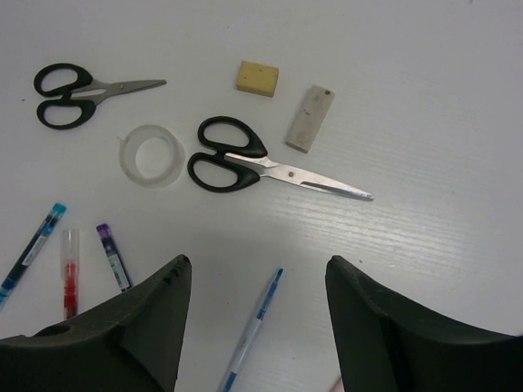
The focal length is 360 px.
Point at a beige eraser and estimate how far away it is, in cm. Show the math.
Position in the image: (256, 78)
Opposite edges: (237, 74), (276, 82)
Size in the image = √((276 - 237)² + (82 - 74)²) = 40 px
Actual size ≈ 3.3 cm
Depth = focal length × actual size / size in the image = 360 × 3.3 / 40 = 29.7 cm
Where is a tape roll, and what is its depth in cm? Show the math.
Position in the image: (143, 132)
Opposite edges: (119, 156), (183, 156)
Size in the image = 183 - 119 = 64 px
Actual size ≈ 5.7 cm
Depth = focal length × actual size / size in the image = 360 × 5.7 / 64 = 32.1 cm
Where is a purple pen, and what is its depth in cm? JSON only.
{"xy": [117, 266], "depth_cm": 29.8}
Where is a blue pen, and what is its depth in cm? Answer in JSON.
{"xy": [252, 329], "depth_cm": 29.3}
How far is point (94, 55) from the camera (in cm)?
31.7
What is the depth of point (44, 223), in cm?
30.3
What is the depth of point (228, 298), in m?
0.299
